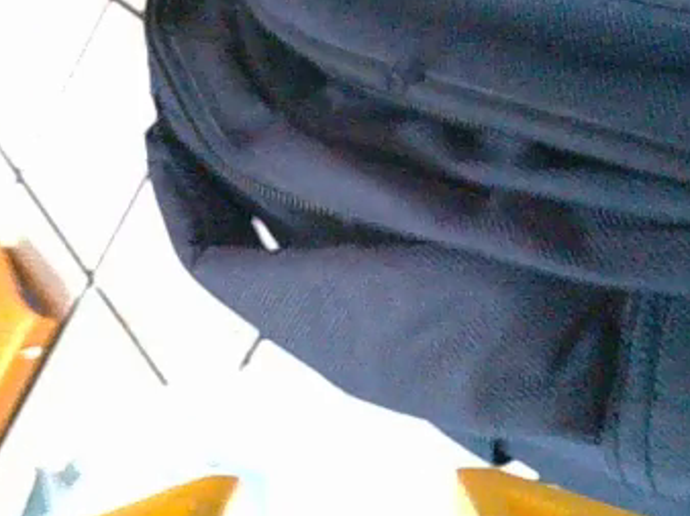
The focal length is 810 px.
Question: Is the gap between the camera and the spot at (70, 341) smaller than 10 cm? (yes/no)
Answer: No.

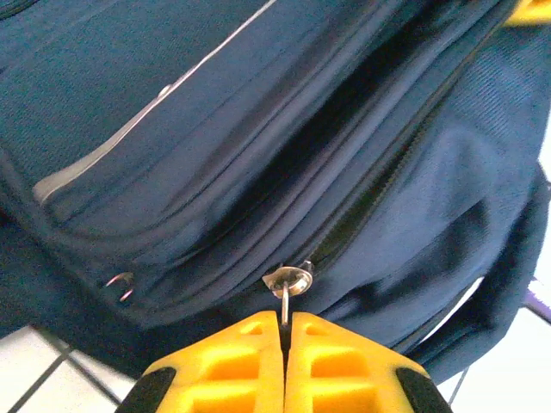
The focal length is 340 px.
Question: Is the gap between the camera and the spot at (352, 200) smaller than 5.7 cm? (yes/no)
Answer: No.

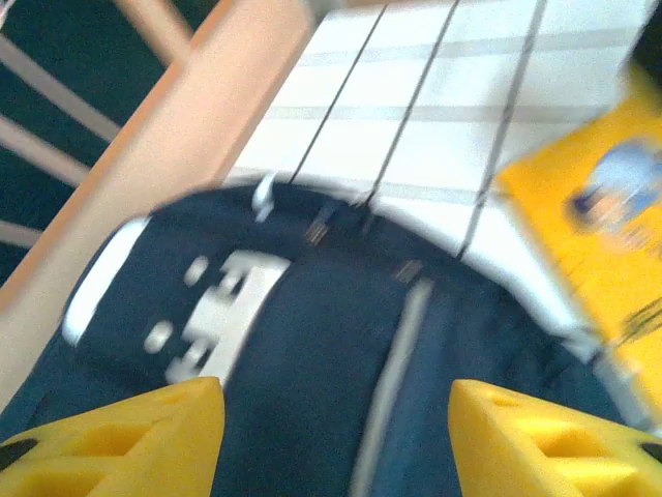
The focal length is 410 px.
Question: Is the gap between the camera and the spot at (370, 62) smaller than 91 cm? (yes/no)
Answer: Yes.

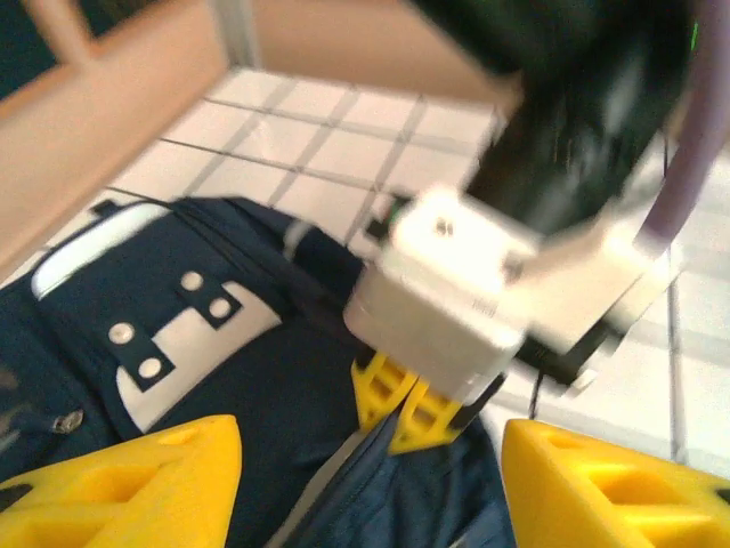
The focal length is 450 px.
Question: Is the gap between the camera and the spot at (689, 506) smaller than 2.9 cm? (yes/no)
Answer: No.

